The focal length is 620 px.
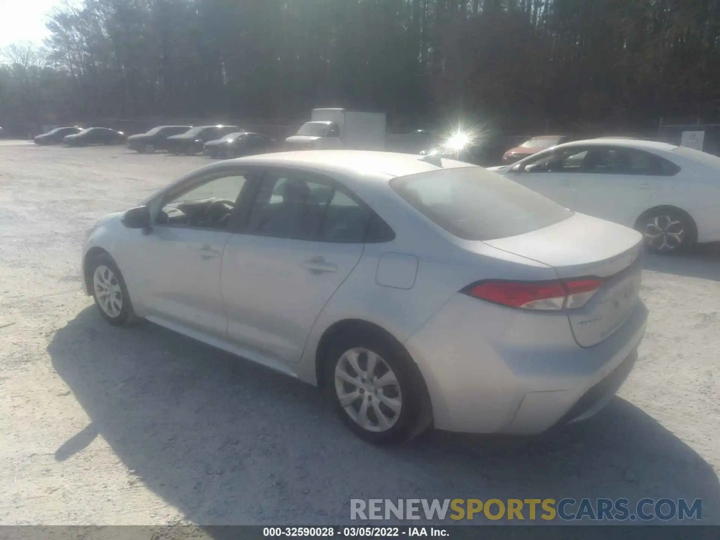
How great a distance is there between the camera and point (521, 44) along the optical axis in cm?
3491

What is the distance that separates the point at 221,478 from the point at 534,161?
7.16m

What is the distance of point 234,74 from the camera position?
5425 centimetres

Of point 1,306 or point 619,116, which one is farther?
point 619,116

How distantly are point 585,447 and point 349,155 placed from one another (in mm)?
2476

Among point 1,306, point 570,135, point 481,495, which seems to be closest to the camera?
point 481,495

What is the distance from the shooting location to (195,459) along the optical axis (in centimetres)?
355

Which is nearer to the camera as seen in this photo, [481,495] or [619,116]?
[481,495]

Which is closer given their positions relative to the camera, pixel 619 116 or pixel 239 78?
pixel 619 116

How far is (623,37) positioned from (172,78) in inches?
1634

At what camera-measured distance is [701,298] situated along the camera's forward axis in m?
6.35

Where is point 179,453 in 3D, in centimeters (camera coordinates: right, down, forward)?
(-104, 106, 360)

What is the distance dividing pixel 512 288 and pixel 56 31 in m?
70.6

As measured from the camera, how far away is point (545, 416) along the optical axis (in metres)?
3.18

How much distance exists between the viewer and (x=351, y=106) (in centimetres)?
4994

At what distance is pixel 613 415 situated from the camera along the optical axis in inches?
158

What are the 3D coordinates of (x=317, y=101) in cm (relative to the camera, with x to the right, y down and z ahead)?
(-354, -1389, 5153)

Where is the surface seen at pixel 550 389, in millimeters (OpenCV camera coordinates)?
(944, 591, 3098)

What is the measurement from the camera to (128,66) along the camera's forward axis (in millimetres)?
60000

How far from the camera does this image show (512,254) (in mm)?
3248

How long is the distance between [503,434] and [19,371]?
3.58 metres

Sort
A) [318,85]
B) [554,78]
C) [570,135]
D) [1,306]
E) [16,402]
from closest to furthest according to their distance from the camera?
[16,402] < [1,306] < [570,135] < [554,78] < [318,85]

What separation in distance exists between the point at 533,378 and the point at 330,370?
4.04 feet
